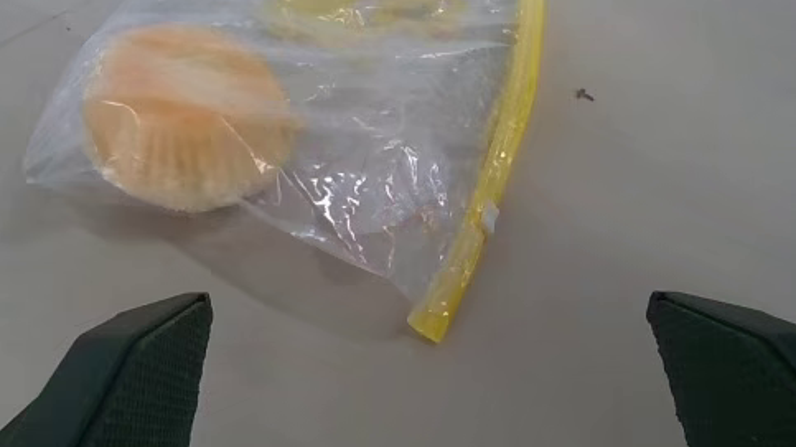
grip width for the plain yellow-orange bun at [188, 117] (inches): 2.3
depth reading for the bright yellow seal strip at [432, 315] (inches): 6.6
